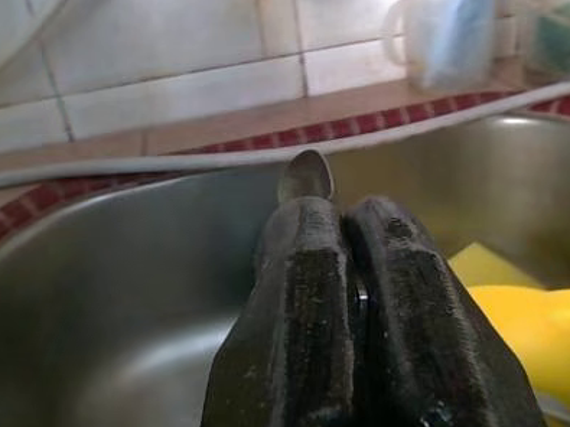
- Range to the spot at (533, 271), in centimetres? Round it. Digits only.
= 43
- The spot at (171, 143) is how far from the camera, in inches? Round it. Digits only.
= 16
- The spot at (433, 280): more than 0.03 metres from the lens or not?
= yes
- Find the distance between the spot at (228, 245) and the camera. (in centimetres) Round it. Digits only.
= 41
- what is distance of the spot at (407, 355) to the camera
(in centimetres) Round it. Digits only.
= 6
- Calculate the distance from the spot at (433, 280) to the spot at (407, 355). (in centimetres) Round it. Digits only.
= 1
